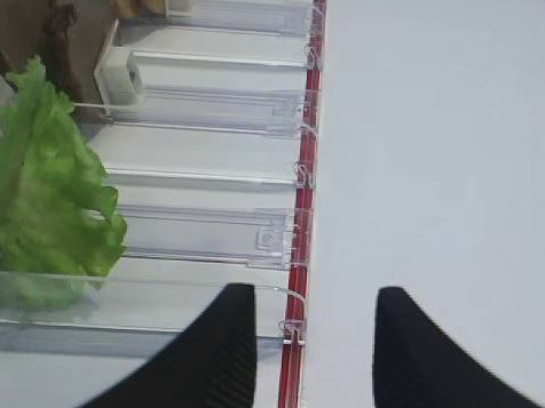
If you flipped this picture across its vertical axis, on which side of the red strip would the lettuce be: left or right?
right
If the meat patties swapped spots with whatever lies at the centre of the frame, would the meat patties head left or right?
right
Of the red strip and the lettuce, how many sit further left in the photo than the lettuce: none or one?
none
